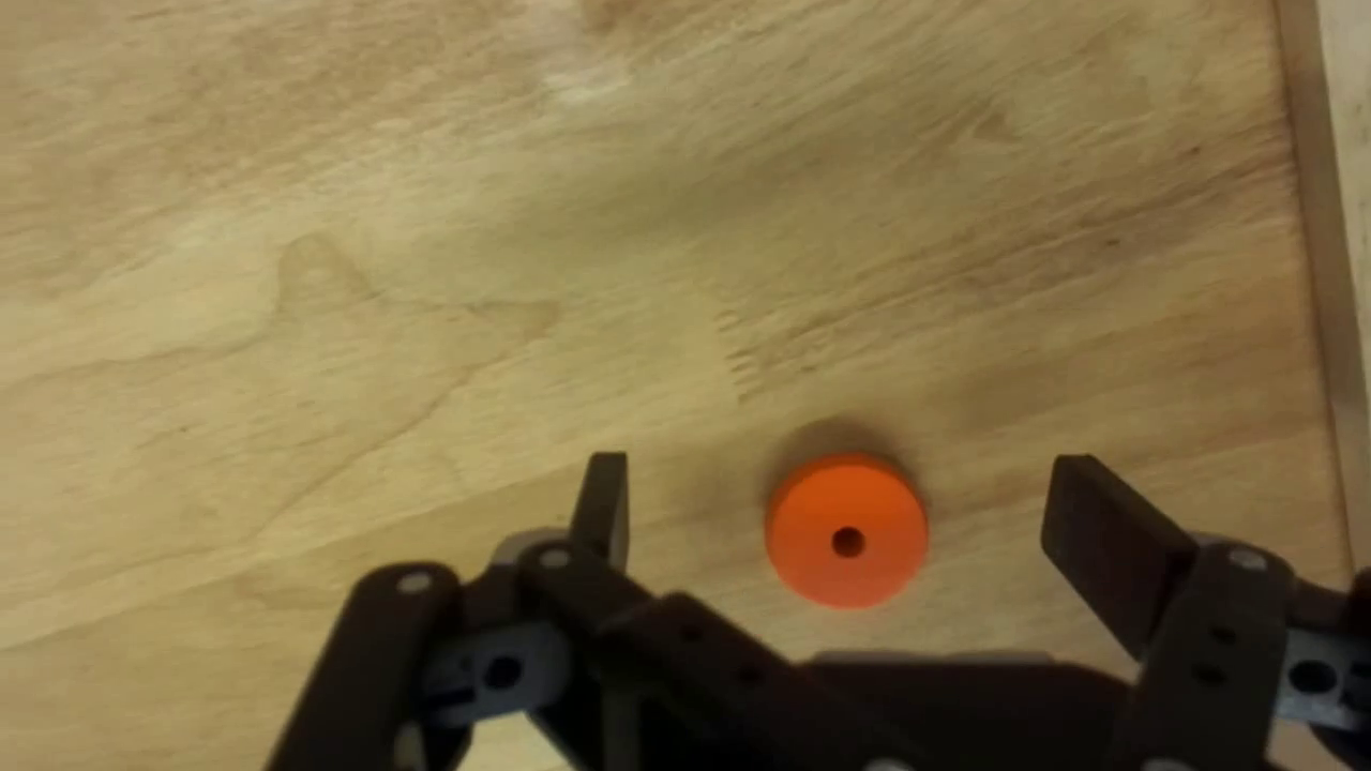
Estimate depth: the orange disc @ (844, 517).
17.6cm
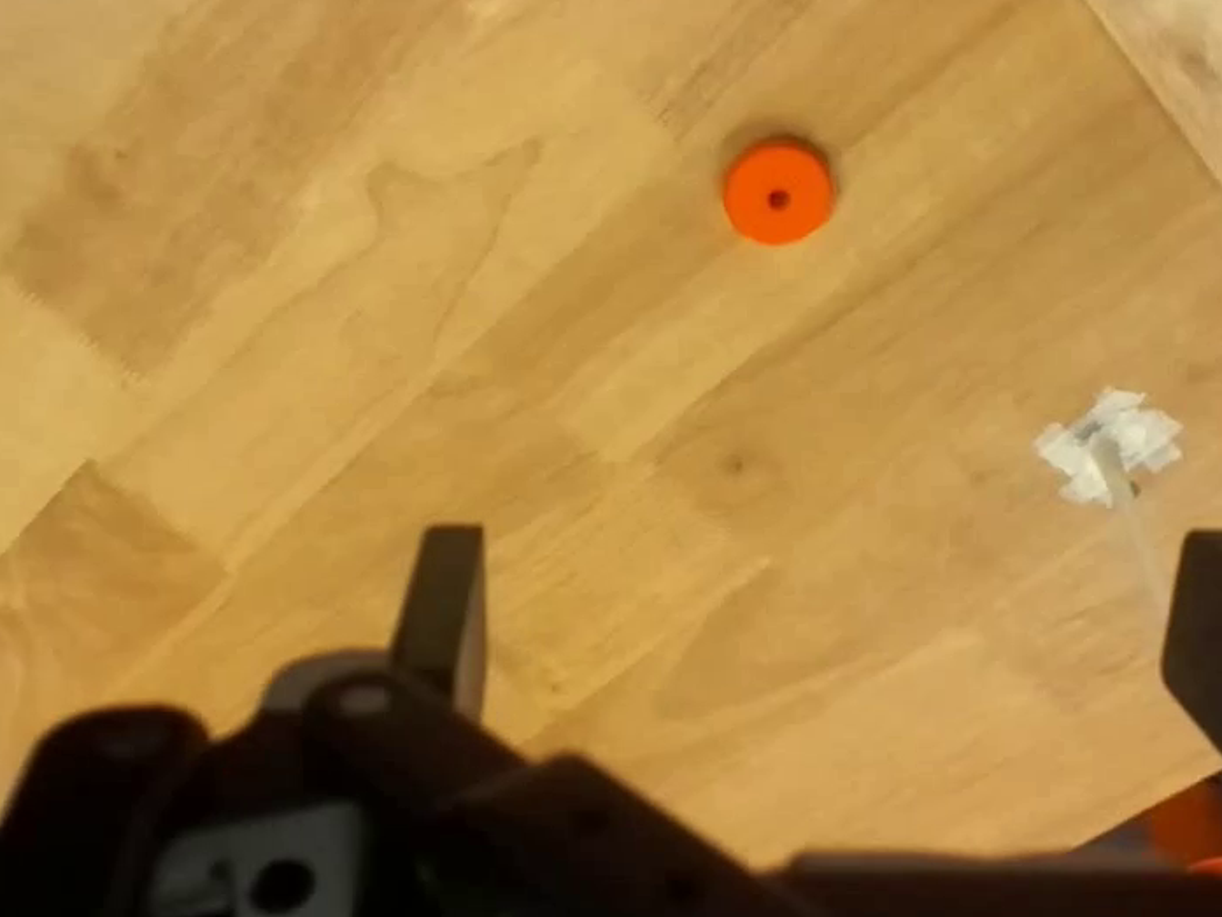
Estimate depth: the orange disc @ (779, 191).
44.0cm
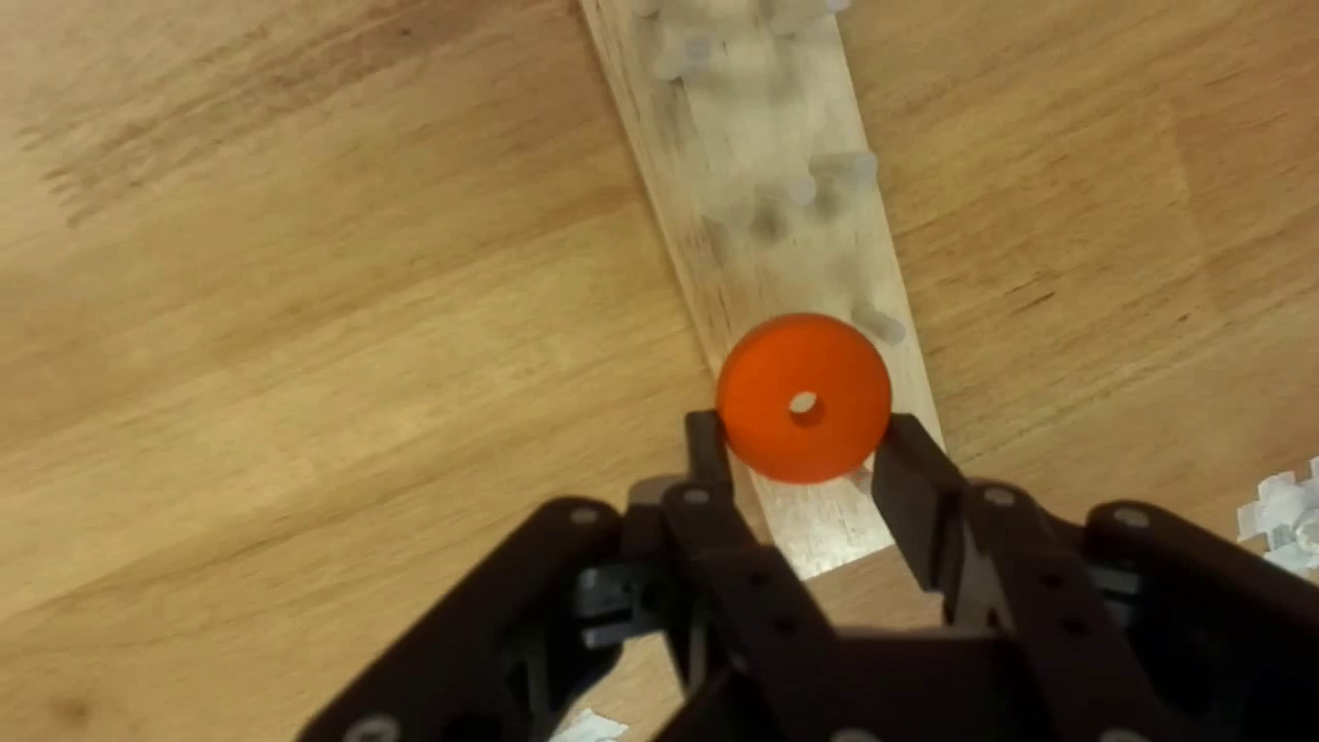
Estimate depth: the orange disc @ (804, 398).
17.0cm
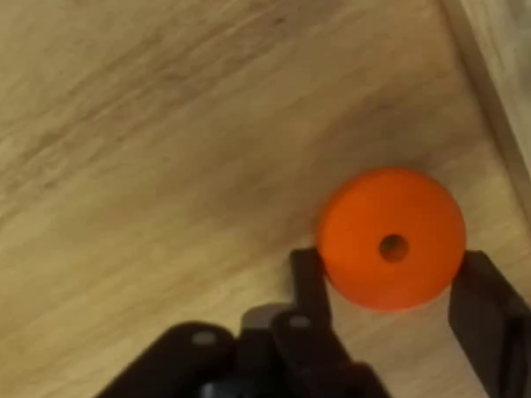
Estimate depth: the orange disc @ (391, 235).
16.3cm
